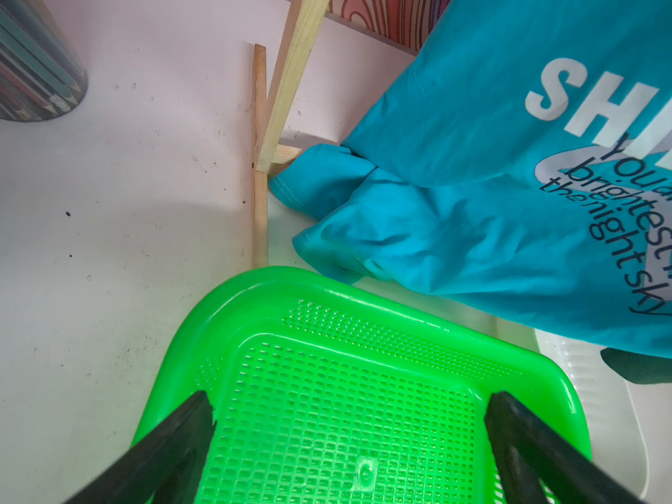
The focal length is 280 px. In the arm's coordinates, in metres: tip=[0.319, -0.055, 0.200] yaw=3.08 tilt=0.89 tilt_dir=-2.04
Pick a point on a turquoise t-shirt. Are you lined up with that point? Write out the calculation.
Turquoise t-shirt: pixel (536, 182)
Spot straight below the gripper: (259, 371)
Error right in the image ≈ 0.165 m
Error up in the image ≈ 0.128 m
Image right, in the arm's axes = (cos(yaw), sin(yaw)) = (cos(3.08), sin(3.08)) = (-0.998, 0.062)
Image up, in the arm's axes = (-sin(yaw), cos(yaw)) = (-0.062, -0.998)
Move = error right * image right + error up * image up = 0.165 * (-0.998, 0.062) + 0.128 * (-0.062, -0.998) = (-0.173, -0.118) m
Goal = tip + move = (0.319, -0.055) + (-0.173, -0.118) = (0.146, -0.173) m
Distance to move = sqrt((-0.173)^2 + (-0.118)^2) = 0.209 m
Lined up (within 0.02 m)? 0.209 >= 0.02, so no
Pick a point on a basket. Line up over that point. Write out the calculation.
Basket: pixel (349, 385)
Spot straight below the gripper: (259, 371)
Error right in the image ≈ 0.088 m
Error up in the image ≈ -0.015 m
Image right, in the arm's axes = (cos(yaw), sin(yaw)) = (cos(3.08), sin(3.08)) = (-0.998, 0.062)
Image up, in the arm's axes = (-sin(yaw), cos(yaw)) = (-0.062, -0.998)
Move = error right * image right + error up * image up = 0.088 * (-0.998, 0.062) + (-0.015) * (-0.062, -0.998) = (-0.087, 0.020) m
Goal = tip + move = (0.319, -0.055) + (-0.087, 0.020) = (0.232, -0.035) m
Distance to move = sqrt((-0.087)^2 + 0.020^2) = 0.089 m
Lined up before moving (within 0.02 m)? 0.089 >= 0.02, so no
